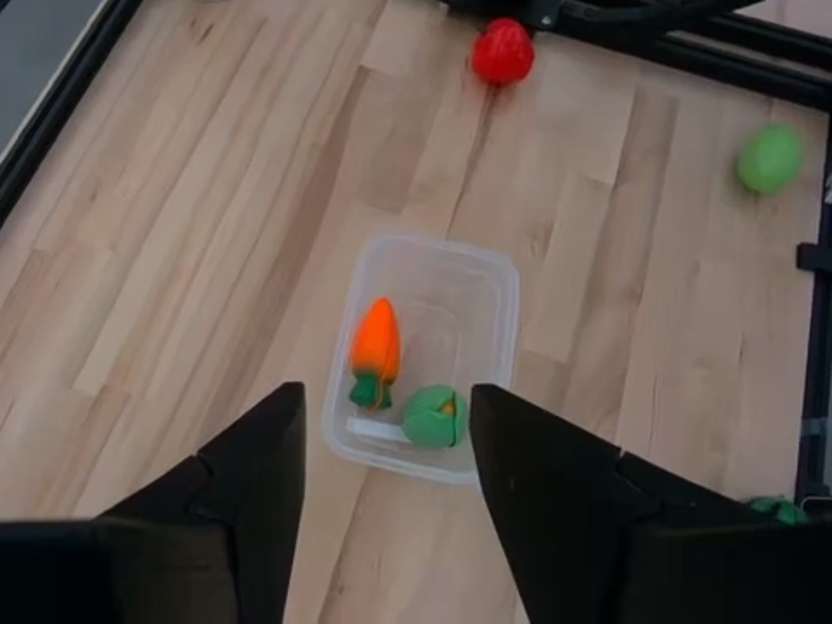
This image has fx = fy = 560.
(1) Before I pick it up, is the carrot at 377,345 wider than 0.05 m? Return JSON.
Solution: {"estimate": false}
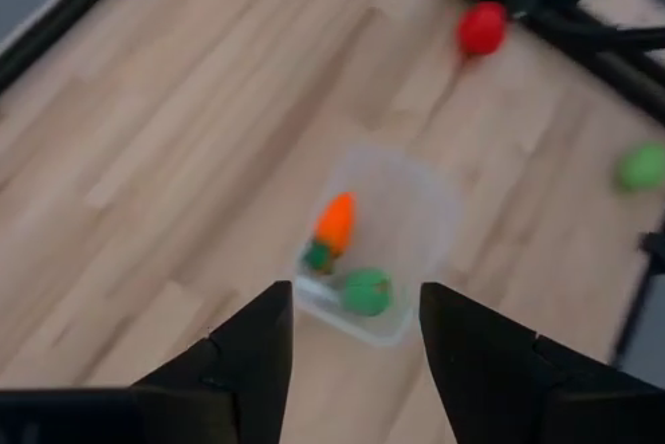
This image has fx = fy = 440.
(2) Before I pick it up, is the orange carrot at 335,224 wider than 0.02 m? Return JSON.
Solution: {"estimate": true}
